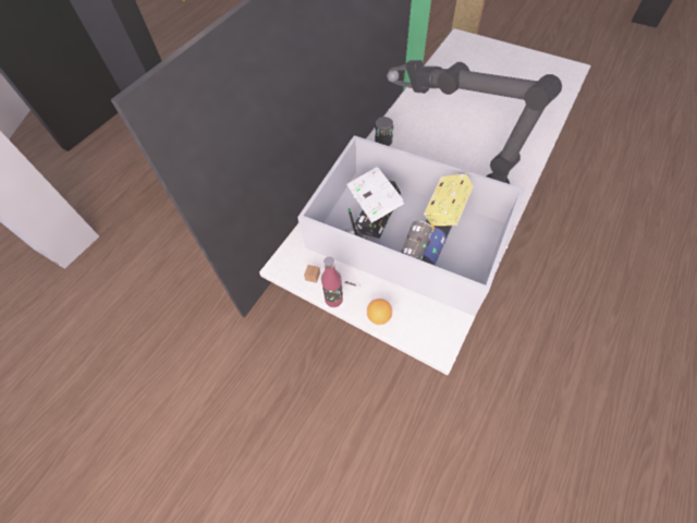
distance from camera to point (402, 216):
148 cm
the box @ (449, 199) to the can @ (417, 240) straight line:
17 cm
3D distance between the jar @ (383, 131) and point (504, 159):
47 cm
